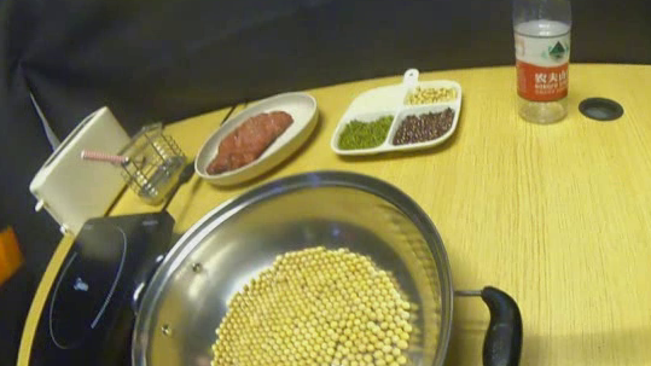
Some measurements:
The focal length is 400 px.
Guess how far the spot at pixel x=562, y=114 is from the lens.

40.0 centimeters.

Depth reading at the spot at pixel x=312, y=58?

65.4 centimeters.

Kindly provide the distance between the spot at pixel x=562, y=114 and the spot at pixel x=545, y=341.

31.0 centimeters.

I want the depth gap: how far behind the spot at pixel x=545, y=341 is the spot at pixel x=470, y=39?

31.4 centimeters.

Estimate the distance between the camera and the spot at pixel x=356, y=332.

28.1 centimeters.

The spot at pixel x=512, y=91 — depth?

49.0 centimeters.

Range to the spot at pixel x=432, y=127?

46.5 centimeters.

